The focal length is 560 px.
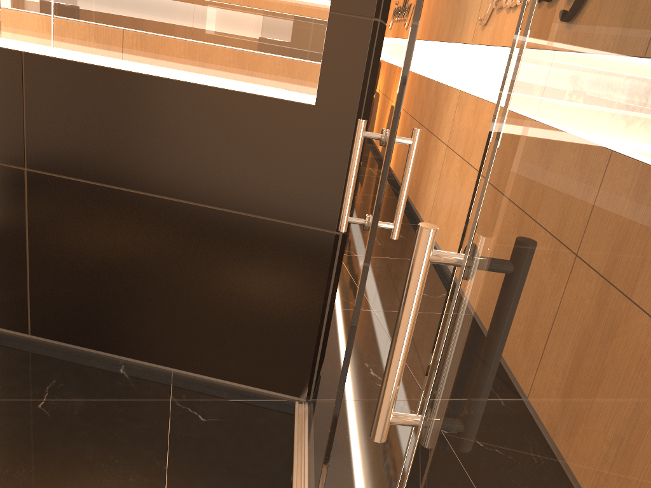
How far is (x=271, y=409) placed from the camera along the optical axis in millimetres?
2734

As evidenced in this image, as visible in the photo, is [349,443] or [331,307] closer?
[331,307]

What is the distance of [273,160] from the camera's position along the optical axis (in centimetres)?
240

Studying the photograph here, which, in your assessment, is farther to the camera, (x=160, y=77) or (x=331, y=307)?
(x=160, y=77)

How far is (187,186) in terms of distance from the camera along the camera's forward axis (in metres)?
2.50

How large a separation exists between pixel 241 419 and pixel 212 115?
1.39m

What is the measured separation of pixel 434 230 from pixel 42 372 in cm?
261

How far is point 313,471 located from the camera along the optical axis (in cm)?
204

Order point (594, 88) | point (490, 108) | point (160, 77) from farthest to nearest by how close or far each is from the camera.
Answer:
point (490, 108)
point (160, 77)
point (594, 88)

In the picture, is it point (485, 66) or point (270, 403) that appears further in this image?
point (485, 66)

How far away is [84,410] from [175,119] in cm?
135

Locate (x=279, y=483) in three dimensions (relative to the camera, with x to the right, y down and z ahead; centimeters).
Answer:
(-19, 98, 230)

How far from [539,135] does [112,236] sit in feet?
8.03

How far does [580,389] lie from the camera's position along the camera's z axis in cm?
38

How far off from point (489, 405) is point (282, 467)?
2057 millimetres

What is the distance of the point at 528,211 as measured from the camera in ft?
1.62

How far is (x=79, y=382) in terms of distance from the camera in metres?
2.69

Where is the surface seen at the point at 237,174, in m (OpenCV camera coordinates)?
(-0.38, -0.30, 2.44)

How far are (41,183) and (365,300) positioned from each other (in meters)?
2.26

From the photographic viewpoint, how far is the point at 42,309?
2.83 m

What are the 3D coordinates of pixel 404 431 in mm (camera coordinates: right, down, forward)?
(385, 913, 2740)

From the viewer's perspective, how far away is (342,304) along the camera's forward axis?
1884 millimetres

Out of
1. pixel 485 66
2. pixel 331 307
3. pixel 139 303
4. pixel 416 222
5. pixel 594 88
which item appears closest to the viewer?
pixel 594 88
